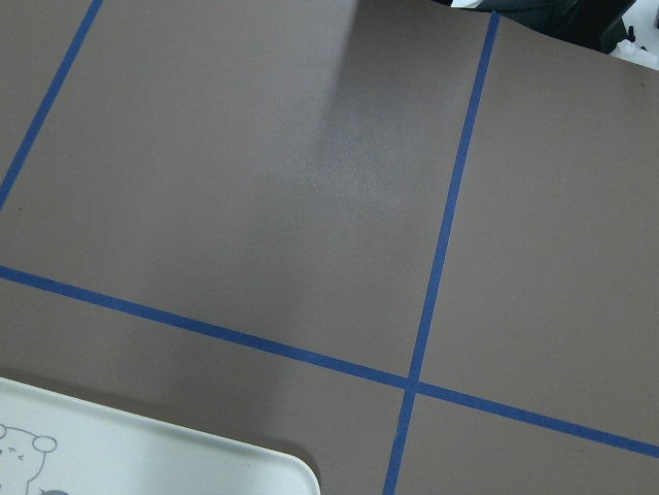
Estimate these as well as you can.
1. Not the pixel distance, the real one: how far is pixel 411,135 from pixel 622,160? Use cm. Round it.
Approximately 23 centimeters
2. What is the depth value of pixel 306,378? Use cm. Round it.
Approximately 42 centimeters
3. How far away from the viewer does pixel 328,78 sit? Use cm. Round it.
Approximately 49 centimeters
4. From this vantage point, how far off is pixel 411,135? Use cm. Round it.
Approximately 48 centimeters
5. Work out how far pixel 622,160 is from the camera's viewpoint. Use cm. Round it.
Approximately 50 centimeters
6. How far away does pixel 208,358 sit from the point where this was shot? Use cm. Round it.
Approximately 41 centimeters
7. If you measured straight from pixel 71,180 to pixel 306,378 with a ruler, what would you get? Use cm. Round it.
Approximately 28 centimeters
